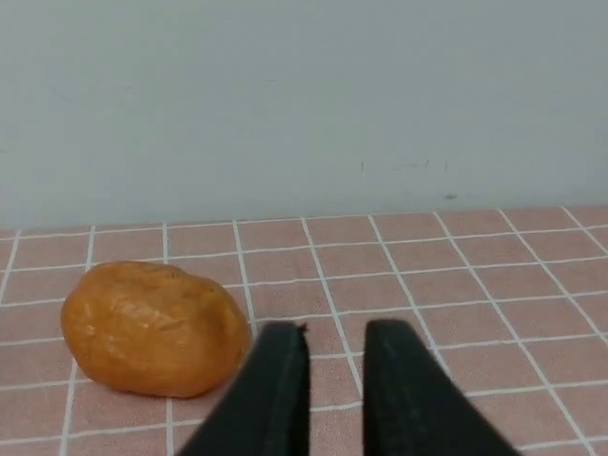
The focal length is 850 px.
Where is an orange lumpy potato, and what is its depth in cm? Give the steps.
Position in the image: (155, 331)
Edge pixels: (144, 393), (166, 265)
Apparent size = √((166 - 144)² + (393 - 265)²) = 130 px
Physical size ≈ 6.3 cm
Depth = focal length · physical size / apparent size = 850 · 6.3 / 130 = 41.2 cm
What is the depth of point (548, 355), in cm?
47.0
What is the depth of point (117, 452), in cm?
39.8
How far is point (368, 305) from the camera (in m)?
0.517
